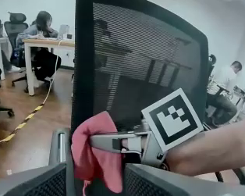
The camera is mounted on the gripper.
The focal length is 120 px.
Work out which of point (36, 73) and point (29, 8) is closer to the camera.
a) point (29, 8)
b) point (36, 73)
b
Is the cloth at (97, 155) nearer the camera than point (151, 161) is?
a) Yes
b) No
b
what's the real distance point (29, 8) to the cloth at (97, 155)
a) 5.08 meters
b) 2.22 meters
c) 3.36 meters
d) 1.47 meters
c
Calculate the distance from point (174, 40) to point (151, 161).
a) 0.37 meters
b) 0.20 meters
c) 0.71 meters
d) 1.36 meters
a
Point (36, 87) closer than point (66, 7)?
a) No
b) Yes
b
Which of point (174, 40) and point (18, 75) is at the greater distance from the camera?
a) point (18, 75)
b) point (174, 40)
a
